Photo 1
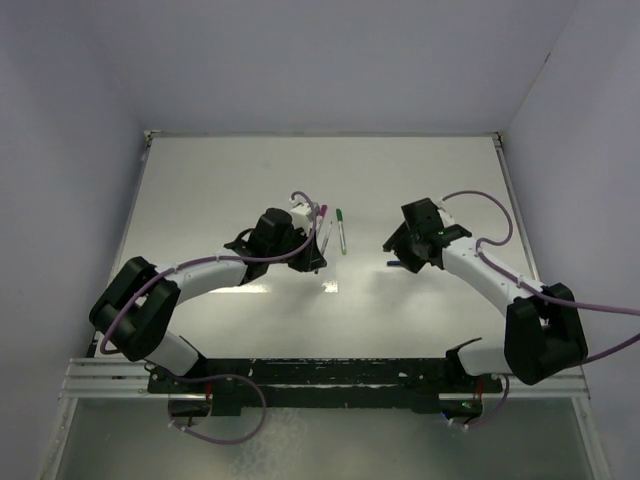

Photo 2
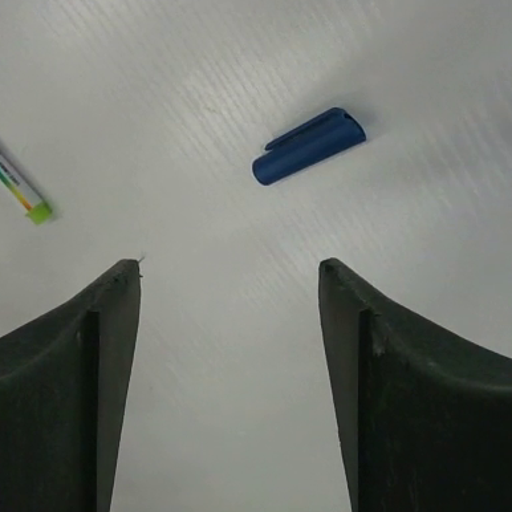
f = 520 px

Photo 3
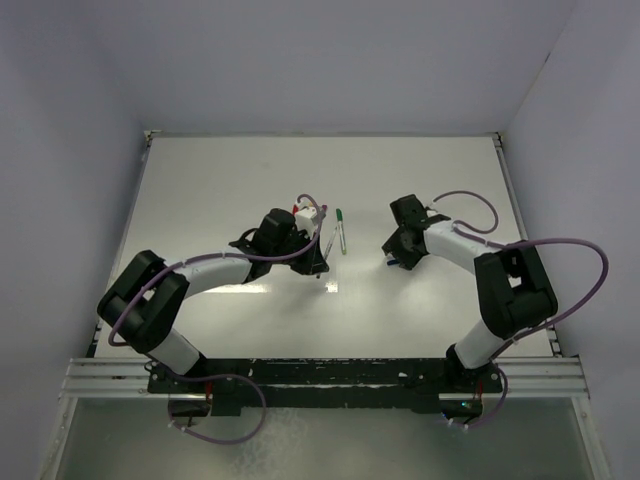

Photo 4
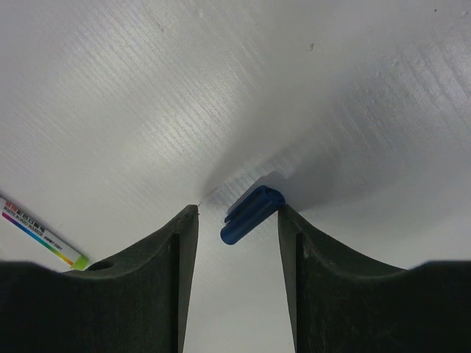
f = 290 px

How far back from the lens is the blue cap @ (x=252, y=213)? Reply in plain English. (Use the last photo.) Roughly 0.14 m from the viewpoint.
